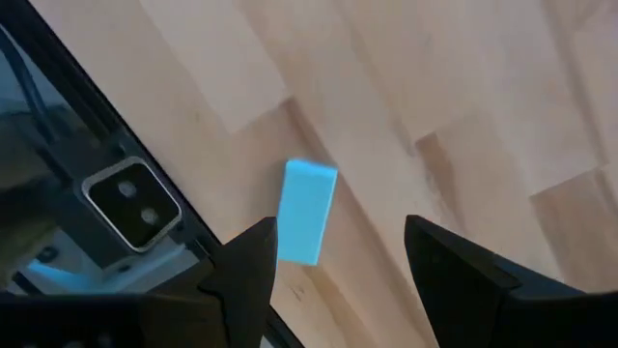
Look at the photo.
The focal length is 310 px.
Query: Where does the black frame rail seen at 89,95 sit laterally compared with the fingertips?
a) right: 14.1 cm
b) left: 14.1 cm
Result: b) left: 14.1 cm
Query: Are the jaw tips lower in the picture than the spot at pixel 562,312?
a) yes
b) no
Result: b) no
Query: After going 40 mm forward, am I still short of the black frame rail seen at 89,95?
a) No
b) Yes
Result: b) Yes
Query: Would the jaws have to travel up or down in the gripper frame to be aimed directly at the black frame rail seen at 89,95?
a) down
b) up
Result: b) up
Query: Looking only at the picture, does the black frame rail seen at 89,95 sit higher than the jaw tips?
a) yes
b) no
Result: a) yes
